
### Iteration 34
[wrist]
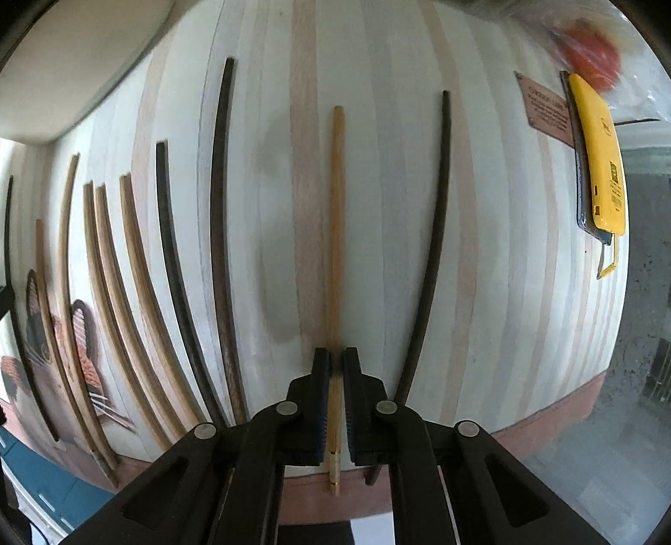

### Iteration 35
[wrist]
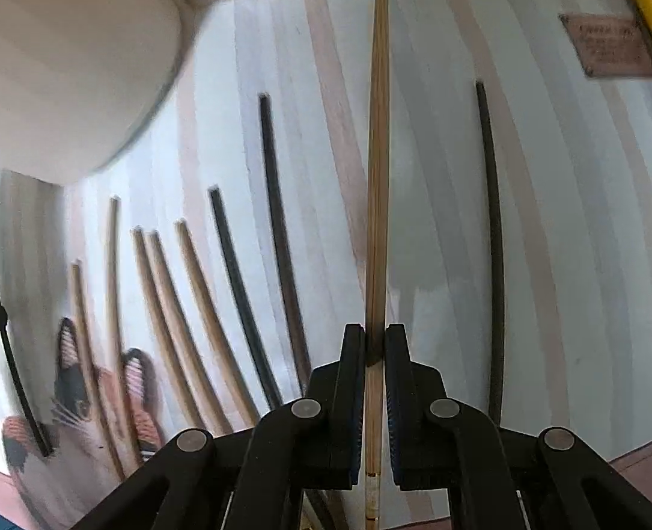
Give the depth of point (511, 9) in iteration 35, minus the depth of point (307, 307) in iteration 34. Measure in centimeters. 4.3cm
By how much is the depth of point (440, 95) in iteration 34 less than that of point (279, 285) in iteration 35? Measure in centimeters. 7.9cm
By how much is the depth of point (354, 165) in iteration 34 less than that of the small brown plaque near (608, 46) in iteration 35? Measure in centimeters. 4.1cm
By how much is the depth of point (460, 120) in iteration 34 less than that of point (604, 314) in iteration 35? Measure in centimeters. 4.7cm
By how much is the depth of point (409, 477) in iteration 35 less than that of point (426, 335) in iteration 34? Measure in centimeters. 4.7cm
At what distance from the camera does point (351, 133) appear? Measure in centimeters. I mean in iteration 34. About 9.1cm
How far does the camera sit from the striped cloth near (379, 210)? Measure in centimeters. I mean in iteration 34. About 9.7cm
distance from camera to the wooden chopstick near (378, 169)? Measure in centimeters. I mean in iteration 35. About 11.4cm
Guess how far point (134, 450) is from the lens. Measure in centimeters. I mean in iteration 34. About 10.6cm
